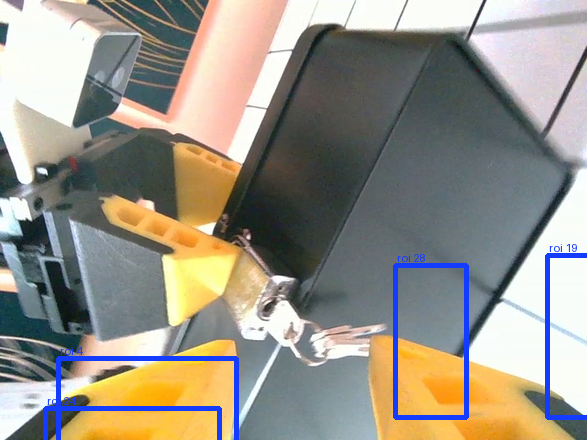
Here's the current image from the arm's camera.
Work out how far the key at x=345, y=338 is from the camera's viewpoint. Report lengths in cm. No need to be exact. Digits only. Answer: 15
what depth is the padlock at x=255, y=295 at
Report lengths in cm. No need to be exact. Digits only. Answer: 14
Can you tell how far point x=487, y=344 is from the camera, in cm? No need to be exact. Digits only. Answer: 24
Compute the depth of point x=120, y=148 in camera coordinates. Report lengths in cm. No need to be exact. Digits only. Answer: 19
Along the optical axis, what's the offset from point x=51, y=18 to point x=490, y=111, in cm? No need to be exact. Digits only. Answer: 3
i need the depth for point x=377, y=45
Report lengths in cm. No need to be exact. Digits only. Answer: 14
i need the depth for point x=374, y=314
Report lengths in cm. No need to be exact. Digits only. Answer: 17
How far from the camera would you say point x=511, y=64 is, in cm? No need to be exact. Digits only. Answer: 28
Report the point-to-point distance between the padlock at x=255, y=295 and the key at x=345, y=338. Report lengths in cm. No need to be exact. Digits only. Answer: 4
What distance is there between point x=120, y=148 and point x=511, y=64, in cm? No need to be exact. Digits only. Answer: 29
